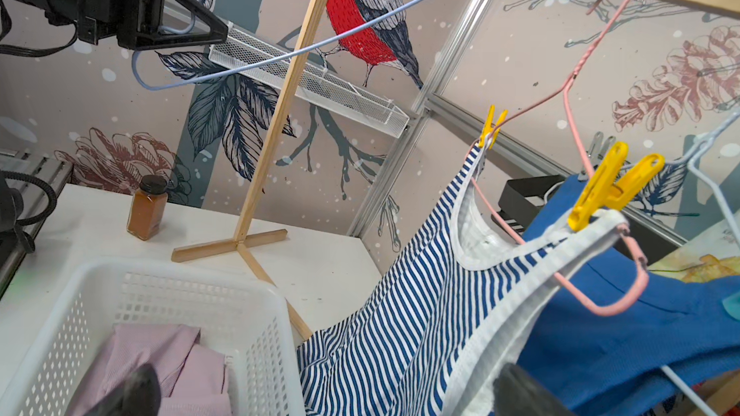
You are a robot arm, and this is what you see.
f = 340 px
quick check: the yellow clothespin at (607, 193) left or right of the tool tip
right
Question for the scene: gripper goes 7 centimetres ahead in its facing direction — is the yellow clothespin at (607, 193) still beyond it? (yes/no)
yes
